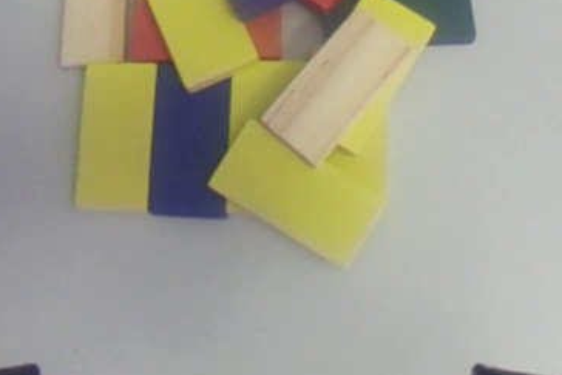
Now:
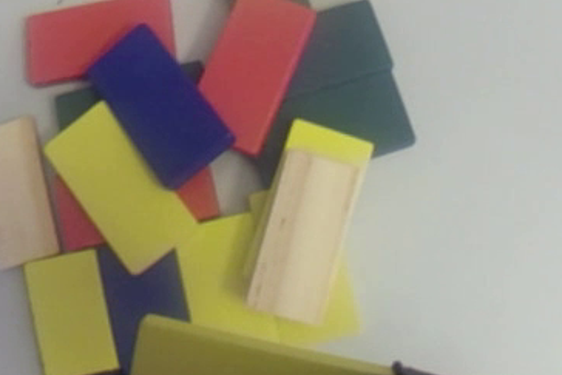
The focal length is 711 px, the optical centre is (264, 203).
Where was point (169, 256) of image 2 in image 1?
[223, 82]
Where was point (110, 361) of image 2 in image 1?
[143, 164]
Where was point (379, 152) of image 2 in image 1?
[438, 38]
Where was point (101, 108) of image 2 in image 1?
out of view
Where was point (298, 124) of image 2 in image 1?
out of view
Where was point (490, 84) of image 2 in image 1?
[553, 9]
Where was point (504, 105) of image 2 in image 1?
out of view
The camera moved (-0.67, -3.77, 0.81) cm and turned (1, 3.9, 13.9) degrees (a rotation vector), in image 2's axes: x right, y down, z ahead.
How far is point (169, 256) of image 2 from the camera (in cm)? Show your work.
Match in image 1: (223, 82)
Lens distortion: small
With the camera's turn undone = (223, 82) rotated by (-1, -3.9, -13.9) degrees = (148, 113)
Parallax in y = 113 - 256 = -143 px
Pixels from centre = 113 - 203 = -90 px
Depth = (focal length * move down - pixels from centre * move ahead) / parallax = (711 * (-3.77) - (-90) * 0.81) / (-143) = (-2680.47 - (-72.9)) / (-143) = -2607.57 / (-143) = 18.2 cm
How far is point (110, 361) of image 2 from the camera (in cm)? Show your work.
Match in image 1: (143, 164)
Lens distortion: too large to triangulate
Estimated depth ≈ 17.9 cm
